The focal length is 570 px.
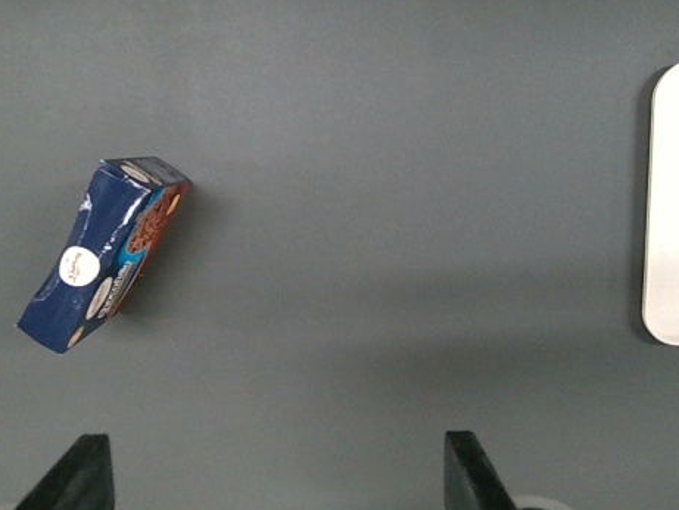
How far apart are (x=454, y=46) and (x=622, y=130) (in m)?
0.160

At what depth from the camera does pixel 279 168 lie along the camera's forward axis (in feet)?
1.583

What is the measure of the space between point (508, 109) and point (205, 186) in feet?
0.857

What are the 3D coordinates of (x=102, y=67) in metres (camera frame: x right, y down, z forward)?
(-0.192, -0.152, 0.451)

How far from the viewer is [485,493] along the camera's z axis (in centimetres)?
11.7

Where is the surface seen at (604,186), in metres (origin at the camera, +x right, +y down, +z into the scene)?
(0.227, -0.059, 0.499)

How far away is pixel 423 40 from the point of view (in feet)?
1.512

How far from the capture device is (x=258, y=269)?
505 millimetres

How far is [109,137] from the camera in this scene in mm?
464

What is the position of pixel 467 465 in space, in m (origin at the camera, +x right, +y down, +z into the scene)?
(0.028, 0.047, 0.128)

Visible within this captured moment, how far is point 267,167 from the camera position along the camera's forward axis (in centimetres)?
48.2

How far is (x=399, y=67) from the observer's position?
1.520 feet

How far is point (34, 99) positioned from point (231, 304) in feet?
0.777

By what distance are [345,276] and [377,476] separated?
202 mm

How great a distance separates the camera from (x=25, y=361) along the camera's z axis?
51.0cm

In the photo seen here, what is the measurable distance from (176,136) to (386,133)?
0.175 metres

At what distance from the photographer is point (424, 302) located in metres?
0.516

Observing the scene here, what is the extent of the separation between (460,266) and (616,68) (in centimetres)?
20.6
